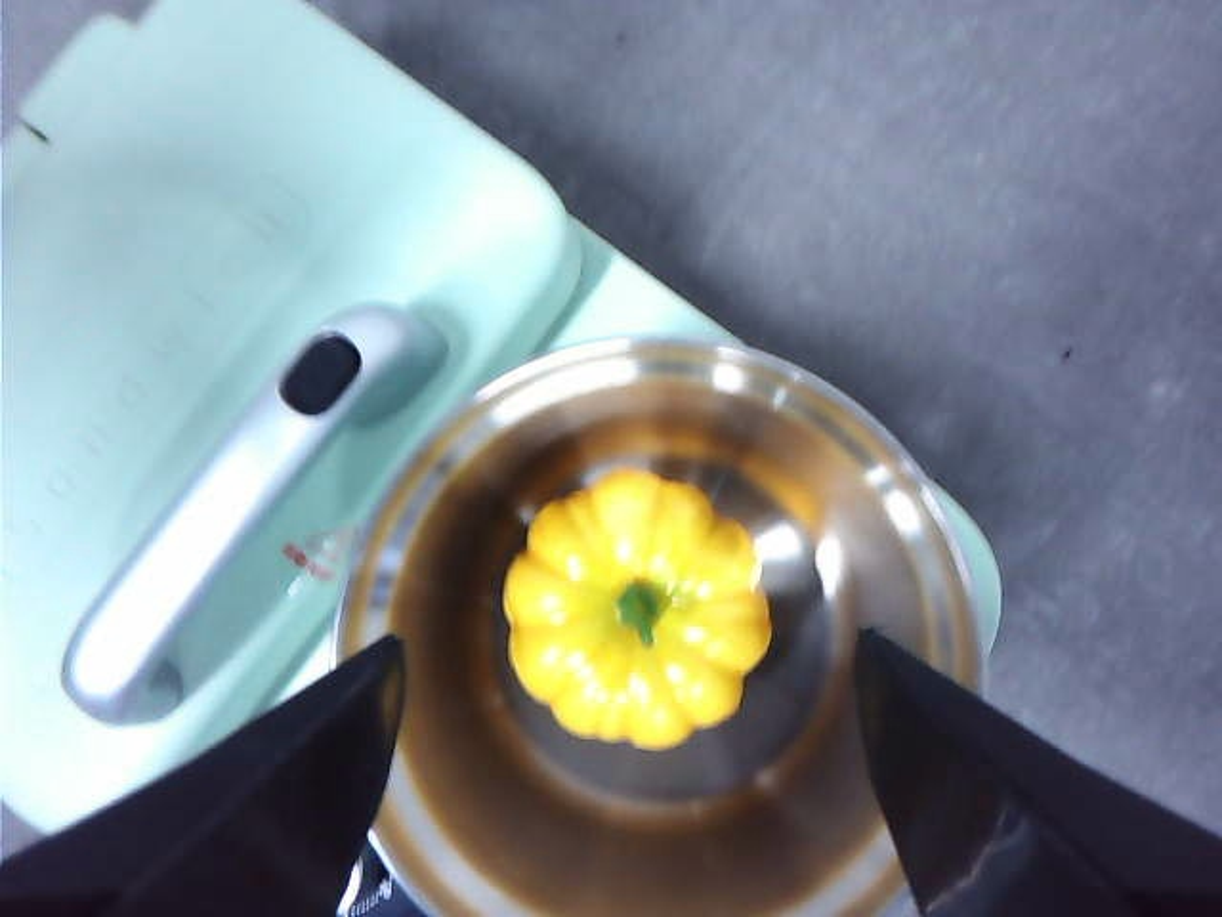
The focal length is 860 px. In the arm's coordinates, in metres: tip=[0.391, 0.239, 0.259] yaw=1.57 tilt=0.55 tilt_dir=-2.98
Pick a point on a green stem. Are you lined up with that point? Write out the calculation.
Green stem: at (642, 602)
Where the gripper would land: (666, 636)
Gap right in the picture ≈ -0.007 m
Gap up in the picture ≈ 0.010 m
Picture right, in the arm's axes = (cos(yaw), sin(yaw)) = (cos(1.57), sin(1.57)) = (0.001, 1.000)
Picture up, in the arm's axes = (-sin(yaw), cos(yaw)) = (-1.000, 0.001)
Move = gap right * picture right + gap up * picture up = -0.007 * (0.001, 1.000) + 0.010 * (-1.000, 0.001) = (-0.010, -0.007) m
Goal = tip + move = (0.391, 0.239) + (-0.010, -0.007) = (0.381, 0.232) m
Length of the move = sqrt((-0.010)^2 + (-0.007)^2) = 0.012 m
Lined up (within 0.02 m)? 0.012 < 0.02, so yes
